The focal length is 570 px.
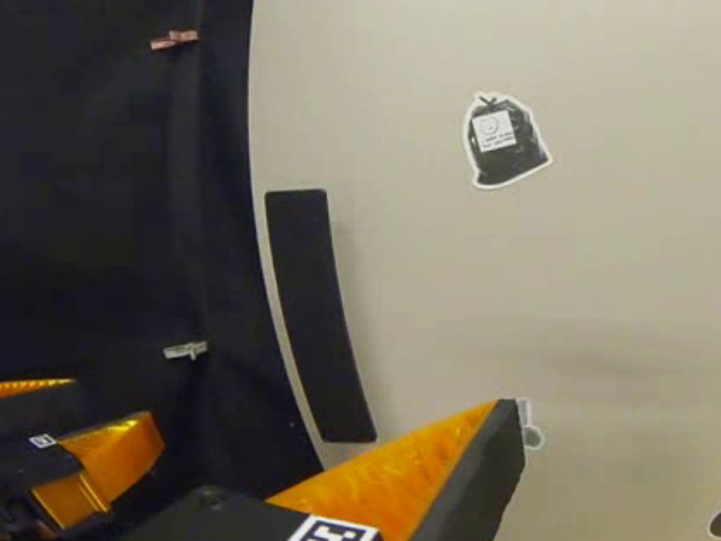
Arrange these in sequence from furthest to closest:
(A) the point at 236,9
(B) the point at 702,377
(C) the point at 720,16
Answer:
1. (A) the point at 236,9
2. (B) the point at 702,377
3. (C) the point at 720,16

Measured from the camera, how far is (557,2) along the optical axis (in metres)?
0.246

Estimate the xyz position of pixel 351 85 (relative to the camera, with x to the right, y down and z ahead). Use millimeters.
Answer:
(-9, -109, 286)

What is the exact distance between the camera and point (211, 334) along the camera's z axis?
100.5cm

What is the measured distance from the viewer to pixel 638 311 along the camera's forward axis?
0.277 meters

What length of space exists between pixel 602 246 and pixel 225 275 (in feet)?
2.628

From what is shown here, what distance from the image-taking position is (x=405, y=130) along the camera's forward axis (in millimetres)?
284

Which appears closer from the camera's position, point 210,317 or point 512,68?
point 512,68

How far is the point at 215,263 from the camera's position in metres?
0.981

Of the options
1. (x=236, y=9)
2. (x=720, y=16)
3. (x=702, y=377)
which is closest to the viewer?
(x=720, y=16)

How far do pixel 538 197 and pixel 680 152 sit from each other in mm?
82

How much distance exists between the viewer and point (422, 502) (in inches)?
4.39

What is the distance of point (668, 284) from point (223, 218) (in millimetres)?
814

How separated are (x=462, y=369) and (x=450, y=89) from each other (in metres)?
0.174

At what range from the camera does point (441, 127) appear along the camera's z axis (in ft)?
0.916

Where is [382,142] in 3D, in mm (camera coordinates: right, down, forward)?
(11, -75, 289)

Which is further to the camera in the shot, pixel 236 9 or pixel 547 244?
pixel 236 9

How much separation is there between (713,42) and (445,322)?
232 mm

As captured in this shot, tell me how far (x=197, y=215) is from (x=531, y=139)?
2.645ft

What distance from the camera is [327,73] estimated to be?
28.8 cm

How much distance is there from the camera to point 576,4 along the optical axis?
9.58 inches

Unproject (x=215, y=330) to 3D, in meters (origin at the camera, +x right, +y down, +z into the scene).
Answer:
(-0.277, 0.131, 1.002)

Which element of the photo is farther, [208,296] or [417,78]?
[208,296]
